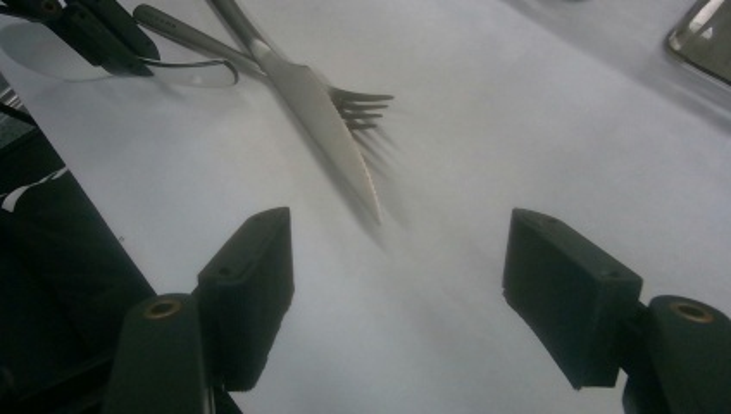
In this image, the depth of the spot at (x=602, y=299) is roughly 67 millimetres.
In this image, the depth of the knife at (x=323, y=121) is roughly 185 millimetres.
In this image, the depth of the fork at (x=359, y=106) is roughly 201 millimetres.
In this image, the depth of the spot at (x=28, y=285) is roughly 228 millimetres.
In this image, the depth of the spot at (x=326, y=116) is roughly 185 millimetres.
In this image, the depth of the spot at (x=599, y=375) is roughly 71 millimetres.
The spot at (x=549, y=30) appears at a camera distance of 200 millimetres.
